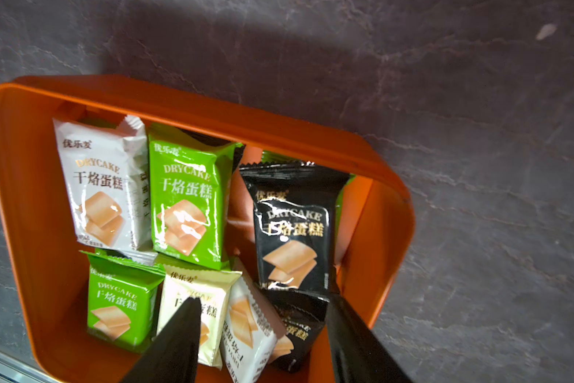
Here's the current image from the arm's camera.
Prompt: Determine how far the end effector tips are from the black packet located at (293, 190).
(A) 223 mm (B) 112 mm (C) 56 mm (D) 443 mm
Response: (C) 56 mm

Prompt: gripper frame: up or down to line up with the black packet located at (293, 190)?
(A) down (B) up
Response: (B) up

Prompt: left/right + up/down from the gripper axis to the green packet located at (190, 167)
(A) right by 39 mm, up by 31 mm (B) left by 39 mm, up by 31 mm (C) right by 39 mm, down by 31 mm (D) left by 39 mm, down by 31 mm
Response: (B) left by 39 mm, up by 31 mm

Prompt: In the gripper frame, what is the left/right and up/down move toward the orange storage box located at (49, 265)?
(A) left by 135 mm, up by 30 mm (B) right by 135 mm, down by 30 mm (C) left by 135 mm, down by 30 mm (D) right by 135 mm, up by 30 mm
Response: (C) left by 135 mm, down by 30 mm

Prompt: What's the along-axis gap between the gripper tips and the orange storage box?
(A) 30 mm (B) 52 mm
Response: (B) 52 mm

